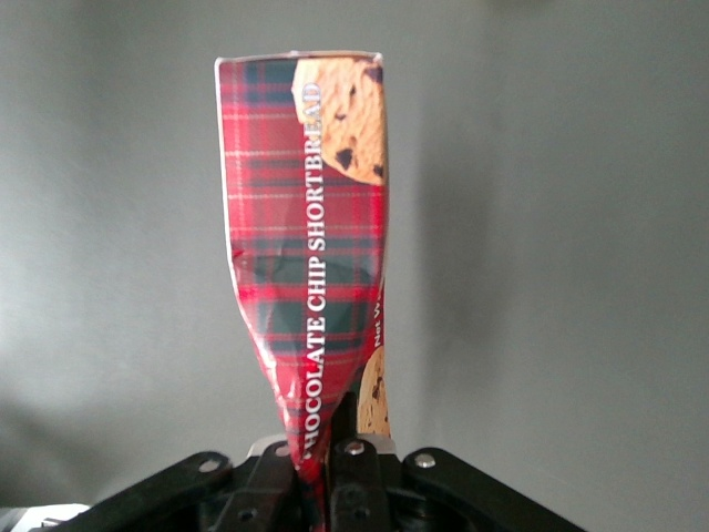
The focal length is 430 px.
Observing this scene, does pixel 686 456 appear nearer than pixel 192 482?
No

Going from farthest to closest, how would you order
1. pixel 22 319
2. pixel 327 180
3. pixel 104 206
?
pixel 22 319, pixel 104 206, pixel 327 180

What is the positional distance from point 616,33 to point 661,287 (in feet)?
0.722

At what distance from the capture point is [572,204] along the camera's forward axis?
1.239 ft

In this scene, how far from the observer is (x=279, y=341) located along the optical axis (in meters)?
0.110

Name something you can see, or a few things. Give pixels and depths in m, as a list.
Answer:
- red cookie box [305,254]: 0.109 m

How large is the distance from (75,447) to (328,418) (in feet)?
1.671

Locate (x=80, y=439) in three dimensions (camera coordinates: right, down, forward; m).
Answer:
(-0.313, 0.189, 0.481)

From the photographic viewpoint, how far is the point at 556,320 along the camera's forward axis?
396mm

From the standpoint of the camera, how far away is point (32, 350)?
18.41 inches

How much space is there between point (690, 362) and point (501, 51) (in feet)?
1.071

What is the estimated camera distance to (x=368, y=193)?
0.107m

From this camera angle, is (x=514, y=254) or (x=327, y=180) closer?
(x=327, y=180)

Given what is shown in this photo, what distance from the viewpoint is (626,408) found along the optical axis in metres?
0.403

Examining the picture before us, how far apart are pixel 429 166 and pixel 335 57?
0.295 m

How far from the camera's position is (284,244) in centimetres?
10.8

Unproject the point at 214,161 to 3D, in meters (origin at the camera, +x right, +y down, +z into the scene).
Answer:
(-0.137, -0.105, 0.408)

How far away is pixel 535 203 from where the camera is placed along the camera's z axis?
38.1 centimetres
